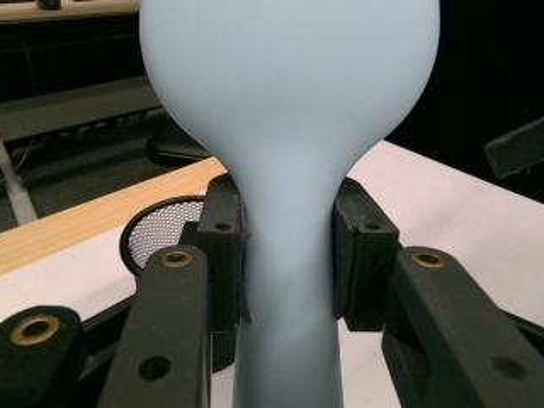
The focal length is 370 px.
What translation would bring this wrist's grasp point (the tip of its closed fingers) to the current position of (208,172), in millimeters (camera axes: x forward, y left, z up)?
(418, 98, 47)

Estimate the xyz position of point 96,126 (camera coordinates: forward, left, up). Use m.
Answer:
(2.058, 1.005, 0.442)

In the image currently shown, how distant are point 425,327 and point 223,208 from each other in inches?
2.01

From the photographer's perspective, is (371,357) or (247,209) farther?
(371,357)

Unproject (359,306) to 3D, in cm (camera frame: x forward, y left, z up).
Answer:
(8.9, -2.1, -2.5)

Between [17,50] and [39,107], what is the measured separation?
22.8 cm

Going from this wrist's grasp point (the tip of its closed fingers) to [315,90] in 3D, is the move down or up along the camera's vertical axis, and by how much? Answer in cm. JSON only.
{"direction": "up", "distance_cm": 2.9}

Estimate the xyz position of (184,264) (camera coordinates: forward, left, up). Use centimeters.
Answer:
(7.2, 1.7, -1.2)

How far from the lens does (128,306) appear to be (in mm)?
73

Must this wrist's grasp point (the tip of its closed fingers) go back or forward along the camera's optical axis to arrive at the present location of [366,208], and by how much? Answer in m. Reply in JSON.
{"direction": "back", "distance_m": 0.017}

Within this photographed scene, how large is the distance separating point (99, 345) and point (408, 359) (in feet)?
0.19

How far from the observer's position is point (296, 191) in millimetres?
95

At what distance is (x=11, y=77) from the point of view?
1415 mm

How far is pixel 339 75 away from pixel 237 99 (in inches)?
0.97

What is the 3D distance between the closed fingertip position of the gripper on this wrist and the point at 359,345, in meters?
0.22

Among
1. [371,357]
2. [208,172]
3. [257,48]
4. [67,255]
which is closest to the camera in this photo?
[257,48]

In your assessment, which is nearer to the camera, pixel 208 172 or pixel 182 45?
pixel 182 45

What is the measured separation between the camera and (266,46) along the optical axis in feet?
0.27

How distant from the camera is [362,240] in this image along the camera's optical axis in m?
0.08

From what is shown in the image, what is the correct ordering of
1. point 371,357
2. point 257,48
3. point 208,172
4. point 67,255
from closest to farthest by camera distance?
1. point 257,48
2. point 371,357
3. point 67,255
4. point 208,172

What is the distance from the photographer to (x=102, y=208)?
450mm

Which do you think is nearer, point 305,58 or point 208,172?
point 305,58

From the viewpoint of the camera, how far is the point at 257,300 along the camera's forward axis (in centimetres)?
9.6

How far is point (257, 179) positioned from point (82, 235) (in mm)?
378

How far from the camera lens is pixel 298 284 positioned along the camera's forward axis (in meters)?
0.10

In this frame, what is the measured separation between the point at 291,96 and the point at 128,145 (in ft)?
6.63

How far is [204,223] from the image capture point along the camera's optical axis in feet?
0.27
